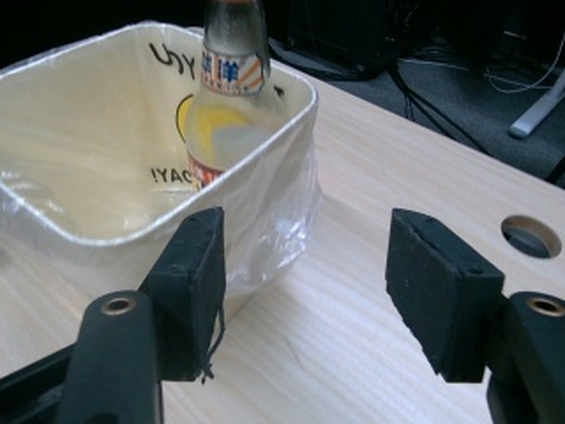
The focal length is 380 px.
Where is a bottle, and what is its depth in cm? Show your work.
Location: (235, 115)
Endpoints: (196, 94), (274, 94)
Span in pixels = 274 - 196 = 78 px
Real span ≈ 4.1 cm
Depth = focal length · real span / span in pixels = 380 · 4.1 / 78 = 20.0 cm
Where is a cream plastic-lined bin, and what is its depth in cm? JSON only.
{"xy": [48, 147], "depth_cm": 25.2}
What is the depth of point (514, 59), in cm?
193.8
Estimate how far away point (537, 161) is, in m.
1.40
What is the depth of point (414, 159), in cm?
40.3
